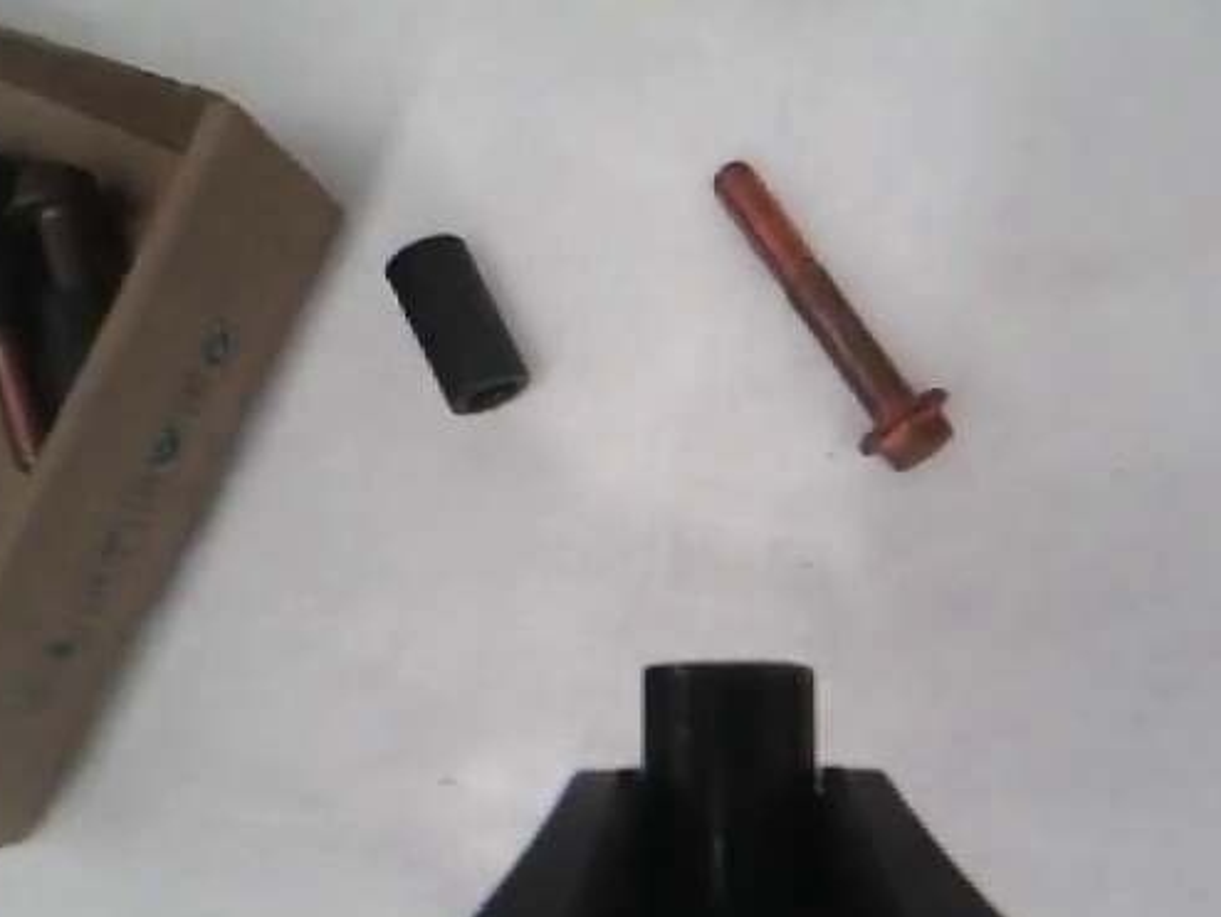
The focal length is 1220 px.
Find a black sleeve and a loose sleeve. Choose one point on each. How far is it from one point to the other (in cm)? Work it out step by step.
Black sleeve: pixel (727, 851), depth ≈ 10.7 cm
Loose sleeve: pixel (458, 325), depth ≈ 26.2 cm
Difference in the image plane ≈ 9.2 cm
Depth difference = 26.2 - 10.7 = 15.5 cm
Total distance = √(difference in the image plane² + depth difference²) = √(9.2² + 15.5²) = 18.0 cm
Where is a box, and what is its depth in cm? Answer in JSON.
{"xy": [124, 517], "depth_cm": 24.9}
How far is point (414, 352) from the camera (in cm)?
27.6
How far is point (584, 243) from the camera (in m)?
0.276
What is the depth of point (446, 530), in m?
0.272
